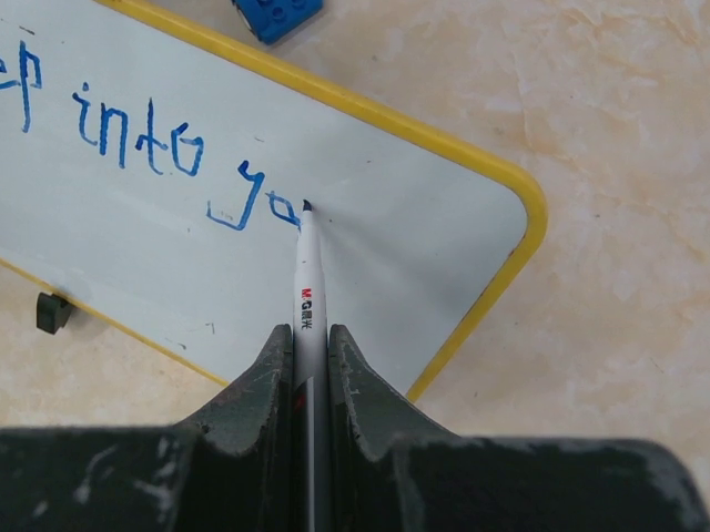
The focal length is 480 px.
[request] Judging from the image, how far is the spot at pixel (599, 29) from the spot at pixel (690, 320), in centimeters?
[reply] roughly 20.8 cm
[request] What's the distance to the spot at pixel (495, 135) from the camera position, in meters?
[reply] roughly 0.336 m
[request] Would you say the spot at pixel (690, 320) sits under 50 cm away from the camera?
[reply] yes
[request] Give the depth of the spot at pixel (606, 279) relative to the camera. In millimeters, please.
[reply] roughly 326 mm
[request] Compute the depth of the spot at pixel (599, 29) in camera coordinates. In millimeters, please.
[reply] roughly 341 mm
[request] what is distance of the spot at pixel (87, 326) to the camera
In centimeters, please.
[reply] roughly 32.8 cm
